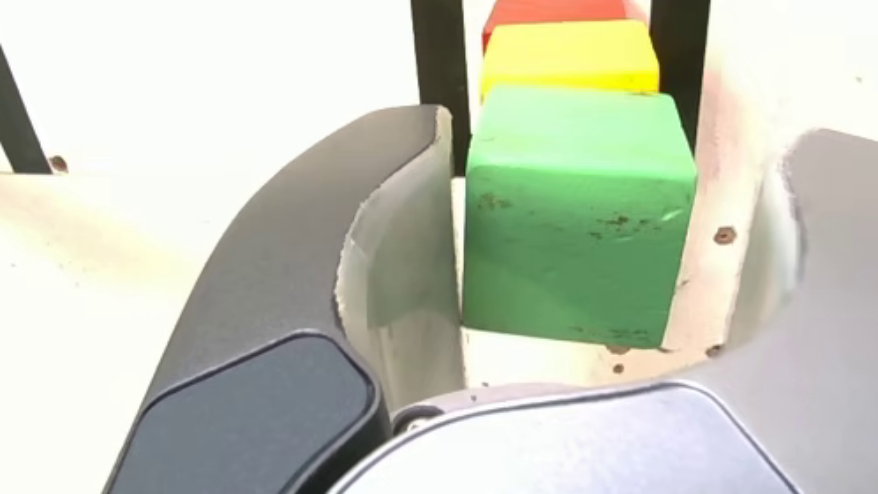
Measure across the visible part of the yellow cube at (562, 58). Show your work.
Actual span: about 4.1 cm
Endpoints: (483, 62), (654, 54)
Apparent span = sqrt((654 - 483)^2 + (62 - 54)^2) = 171 px
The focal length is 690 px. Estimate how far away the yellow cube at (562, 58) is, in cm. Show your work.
Distance = focal length * actual span / apparent span = 690 * 4.1 / 171 = 16.5 cm
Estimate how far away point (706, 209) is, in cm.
25.3
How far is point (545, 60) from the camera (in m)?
0.163
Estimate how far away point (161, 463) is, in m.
0.063
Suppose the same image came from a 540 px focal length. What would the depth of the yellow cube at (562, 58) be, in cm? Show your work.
Distance = focal length * actual span / apparent span = 540 * 4.1 / 171 = 12.9 cm
